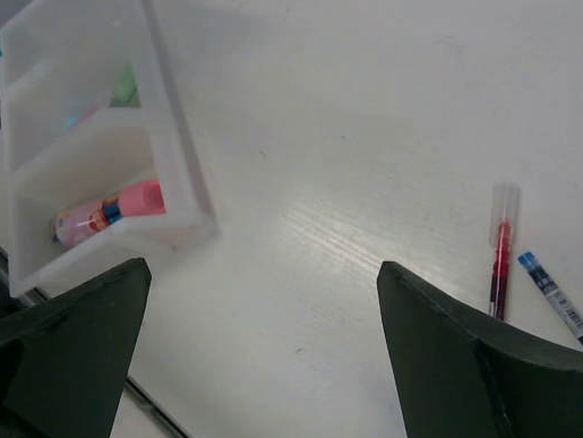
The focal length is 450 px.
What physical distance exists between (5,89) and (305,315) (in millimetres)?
423

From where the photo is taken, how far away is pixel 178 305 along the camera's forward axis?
402 millimetres

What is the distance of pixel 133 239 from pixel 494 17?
13.56 inches

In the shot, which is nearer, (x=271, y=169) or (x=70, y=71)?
(x=271, y=169)

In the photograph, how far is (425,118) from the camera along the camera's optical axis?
35.4 centimetres

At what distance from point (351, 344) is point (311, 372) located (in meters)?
0.038

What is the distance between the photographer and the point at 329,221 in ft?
1.190

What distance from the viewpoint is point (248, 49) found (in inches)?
17.93

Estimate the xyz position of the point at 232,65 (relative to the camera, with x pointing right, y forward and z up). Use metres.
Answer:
(-0.061, 0.458, 0.160)

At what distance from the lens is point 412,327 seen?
112 mm

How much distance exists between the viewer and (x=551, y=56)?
32.7 centimetres

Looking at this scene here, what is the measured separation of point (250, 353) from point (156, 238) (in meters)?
0.128

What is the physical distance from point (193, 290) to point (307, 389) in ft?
0.449

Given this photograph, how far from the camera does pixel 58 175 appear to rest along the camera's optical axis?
43.0 cm

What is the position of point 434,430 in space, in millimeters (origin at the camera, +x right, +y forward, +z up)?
(31, 98, -46)

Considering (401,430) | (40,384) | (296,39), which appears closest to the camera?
(40,384)

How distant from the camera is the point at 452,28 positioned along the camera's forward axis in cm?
36.6

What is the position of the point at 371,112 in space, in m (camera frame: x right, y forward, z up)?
(0.067, 0.375, 0.090)

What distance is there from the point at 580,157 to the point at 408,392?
0.260 meters

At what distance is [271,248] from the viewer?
0.379 metres

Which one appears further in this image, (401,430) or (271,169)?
(271,169)

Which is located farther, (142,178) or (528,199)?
(142,178)

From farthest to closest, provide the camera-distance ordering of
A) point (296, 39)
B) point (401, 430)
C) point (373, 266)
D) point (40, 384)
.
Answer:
point (296, 39) > point (373, 266) > point (401, 430) > point (40, 384)
